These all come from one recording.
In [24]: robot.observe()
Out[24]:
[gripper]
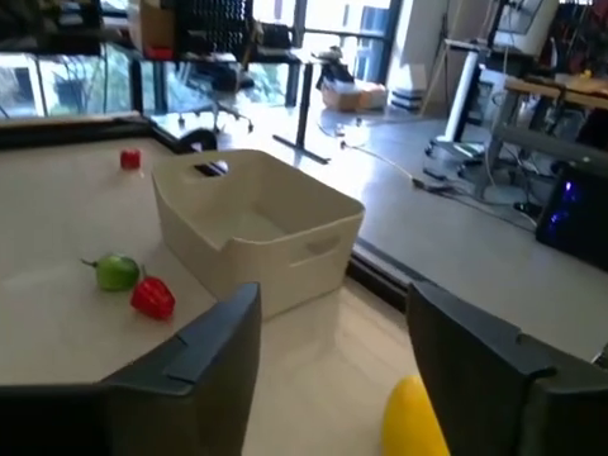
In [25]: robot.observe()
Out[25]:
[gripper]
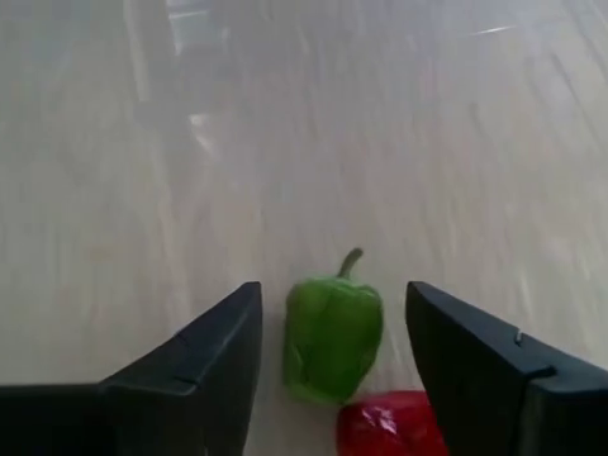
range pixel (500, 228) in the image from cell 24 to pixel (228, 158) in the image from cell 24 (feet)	8
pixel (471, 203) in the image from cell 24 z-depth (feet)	10
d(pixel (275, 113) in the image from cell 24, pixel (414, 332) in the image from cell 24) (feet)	14
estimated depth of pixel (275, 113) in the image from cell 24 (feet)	14
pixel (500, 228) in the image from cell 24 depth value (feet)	9
